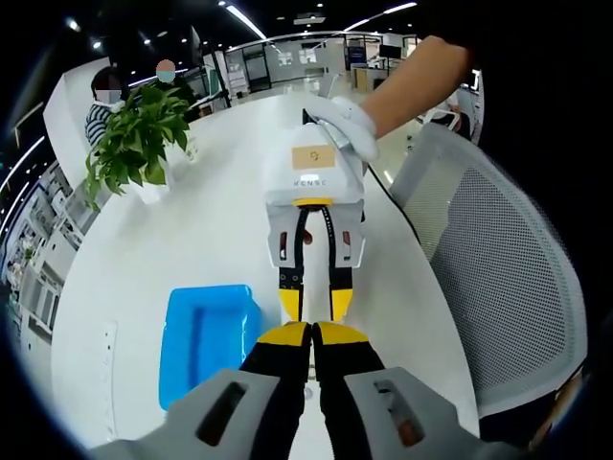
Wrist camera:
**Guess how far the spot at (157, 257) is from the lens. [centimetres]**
33.4 centimetres

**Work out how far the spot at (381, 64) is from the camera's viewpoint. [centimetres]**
355.0 centimetres

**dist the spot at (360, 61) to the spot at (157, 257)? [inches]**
248.9 inches

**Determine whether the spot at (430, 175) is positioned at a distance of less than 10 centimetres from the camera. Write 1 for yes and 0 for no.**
0

